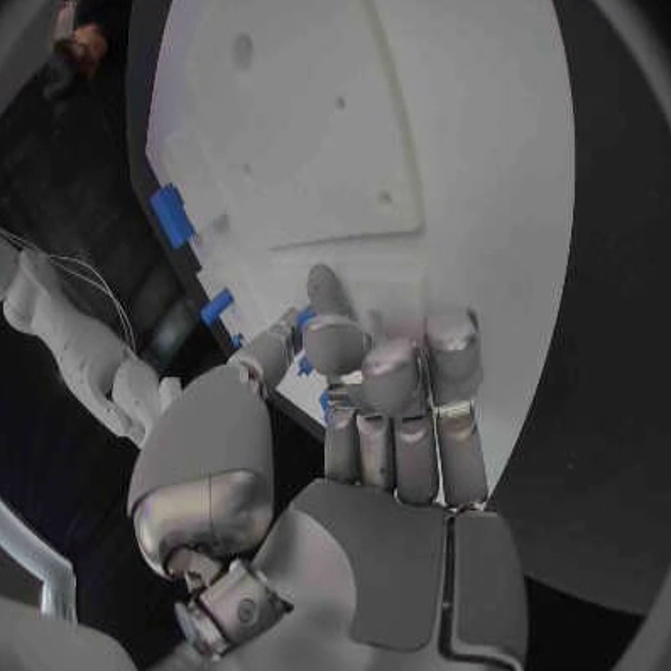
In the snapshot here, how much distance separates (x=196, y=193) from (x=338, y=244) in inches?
5.26

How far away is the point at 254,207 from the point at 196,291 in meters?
0.422

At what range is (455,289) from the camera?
0.285 ft

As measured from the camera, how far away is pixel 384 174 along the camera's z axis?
7.3cm

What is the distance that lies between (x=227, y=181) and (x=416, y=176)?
0.435 ft

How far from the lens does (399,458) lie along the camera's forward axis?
0.085 meters

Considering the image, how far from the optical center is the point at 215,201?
0.159 metres

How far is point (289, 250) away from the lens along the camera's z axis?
0.145m

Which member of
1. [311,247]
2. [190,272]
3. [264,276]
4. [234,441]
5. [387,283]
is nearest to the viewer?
[234,441]

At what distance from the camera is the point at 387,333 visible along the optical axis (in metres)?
0.119

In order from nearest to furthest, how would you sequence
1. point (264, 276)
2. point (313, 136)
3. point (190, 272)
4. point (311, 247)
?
point (313, 136), point (311, 247), point (264, 276), point (190, 272)

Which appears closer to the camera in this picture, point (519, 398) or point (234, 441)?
point (234, 441)

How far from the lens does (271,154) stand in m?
0.099

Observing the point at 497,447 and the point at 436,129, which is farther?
the point at 497,447

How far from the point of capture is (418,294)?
0.093 metres

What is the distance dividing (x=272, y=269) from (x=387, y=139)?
0.126 m

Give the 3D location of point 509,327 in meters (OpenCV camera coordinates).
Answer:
(0.070, -0.003, 0.077)

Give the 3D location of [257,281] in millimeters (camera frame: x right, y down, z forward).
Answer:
(-70, -40, 200)

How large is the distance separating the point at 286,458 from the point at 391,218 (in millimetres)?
790

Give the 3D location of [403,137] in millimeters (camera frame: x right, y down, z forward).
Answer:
(23, -52, 64)

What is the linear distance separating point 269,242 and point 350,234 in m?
0.069

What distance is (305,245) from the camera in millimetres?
134
